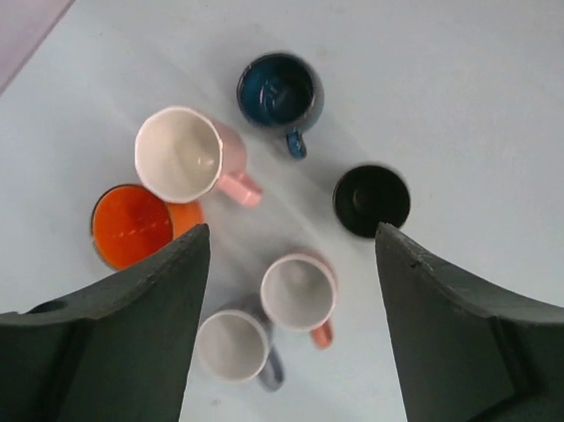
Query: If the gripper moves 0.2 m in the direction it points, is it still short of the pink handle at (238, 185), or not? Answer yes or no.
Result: No
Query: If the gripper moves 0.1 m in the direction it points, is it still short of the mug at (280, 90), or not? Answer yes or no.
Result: Yes
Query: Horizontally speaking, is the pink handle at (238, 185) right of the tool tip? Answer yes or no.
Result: No
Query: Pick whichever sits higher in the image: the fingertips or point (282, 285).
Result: The fingertips
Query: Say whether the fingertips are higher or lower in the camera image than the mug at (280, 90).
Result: Lower
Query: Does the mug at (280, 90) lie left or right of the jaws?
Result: Left
